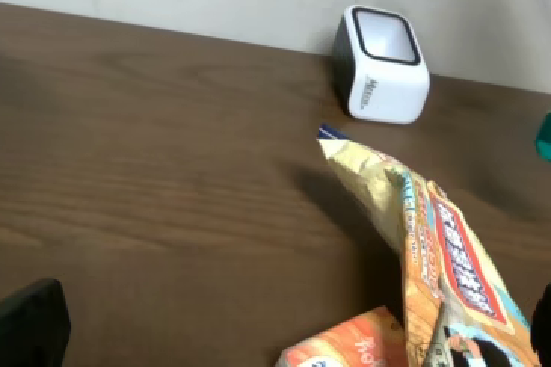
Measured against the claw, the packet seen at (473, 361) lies right.
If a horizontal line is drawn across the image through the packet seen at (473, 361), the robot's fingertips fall above it.
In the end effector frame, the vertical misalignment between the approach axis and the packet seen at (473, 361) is 12.1 cm down.
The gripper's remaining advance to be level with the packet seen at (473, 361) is 8.5 cm.
